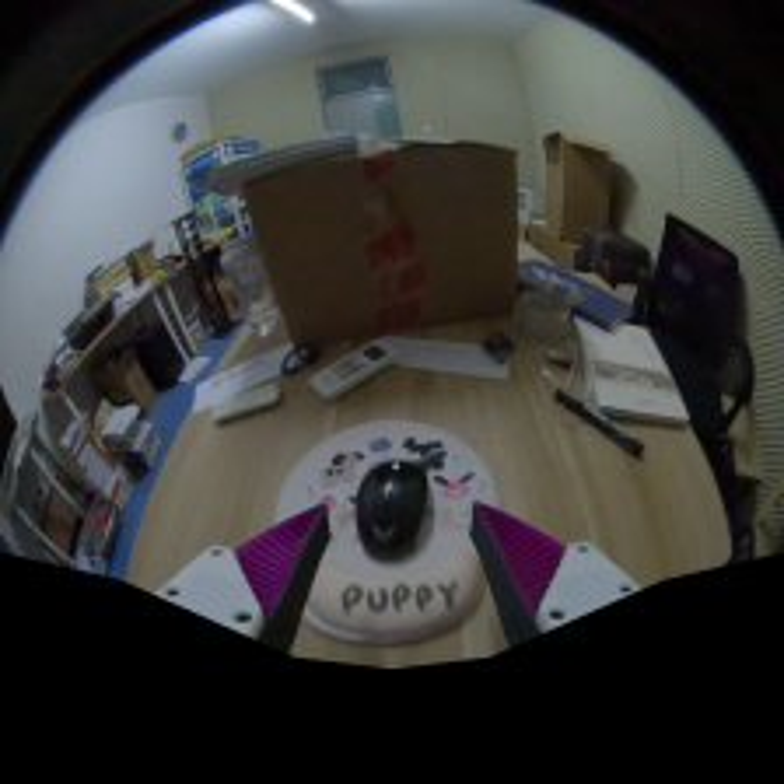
Return the name of the smaller real object: the mouse or the cardboard box @ (411, 236). -> the mouse
Thinking about the cardboard box @ (411, 236), would the mouse need to go farther away from the camera or closer to the camera to end up in the same spot? -> farther
To bring the mouse over to the cardboard box @ (411, 236), does the robot need to move it down or up in the image? -> up
